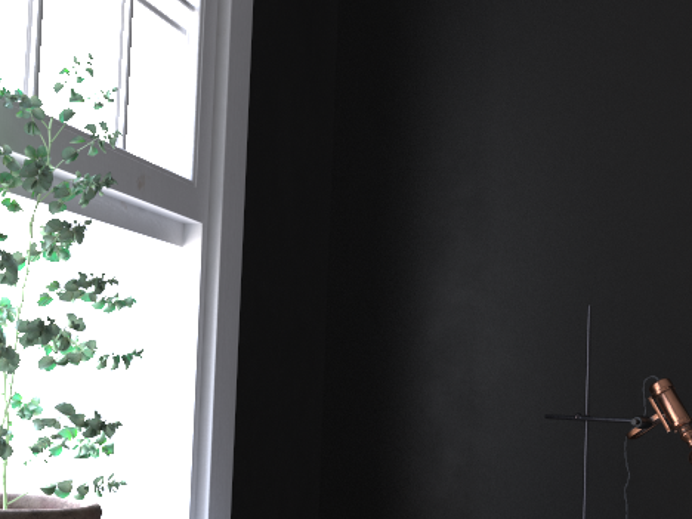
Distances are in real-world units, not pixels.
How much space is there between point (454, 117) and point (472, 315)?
0.75 metres

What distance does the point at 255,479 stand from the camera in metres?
4.20

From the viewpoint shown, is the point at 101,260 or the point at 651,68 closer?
the point at 101,260

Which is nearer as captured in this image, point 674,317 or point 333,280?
point 674,317

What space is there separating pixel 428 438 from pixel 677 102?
4.97 feet

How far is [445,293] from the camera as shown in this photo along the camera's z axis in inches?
193

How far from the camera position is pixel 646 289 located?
4.73 m

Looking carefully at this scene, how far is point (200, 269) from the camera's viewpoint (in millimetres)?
3418

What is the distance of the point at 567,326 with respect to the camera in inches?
188

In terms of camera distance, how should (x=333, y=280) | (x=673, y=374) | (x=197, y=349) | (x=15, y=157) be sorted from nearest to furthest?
(x=15, y=157), (x=197, y=349), (x=673, y=374), (x=333, y=280)

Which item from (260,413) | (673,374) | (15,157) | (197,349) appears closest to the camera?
(15,157)

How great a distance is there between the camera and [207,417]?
11.3 feet

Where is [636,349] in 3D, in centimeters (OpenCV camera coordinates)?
(103, 32, 471)

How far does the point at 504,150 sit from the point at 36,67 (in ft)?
8.59

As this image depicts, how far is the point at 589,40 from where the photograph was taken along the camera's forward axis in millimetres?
4875

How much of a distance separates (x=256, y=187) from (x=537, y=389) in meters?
1.34

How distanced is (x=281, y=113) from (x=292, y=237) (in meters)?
0.44

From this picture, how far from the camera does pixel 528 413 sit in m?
4.78

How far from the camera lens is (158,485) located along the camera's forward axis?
3380mm

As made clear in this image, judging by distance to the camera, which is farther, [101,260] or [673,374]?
[673,374]

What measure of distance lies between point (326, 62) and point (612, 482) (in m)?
1.87

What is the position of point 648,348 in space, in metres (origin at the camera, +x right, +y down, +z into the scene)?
(1.07, 0.32, 4.70)

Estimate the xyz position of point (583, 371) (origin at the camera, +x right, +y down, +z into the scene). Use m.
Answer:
(0.85, 0.41, 4.75)
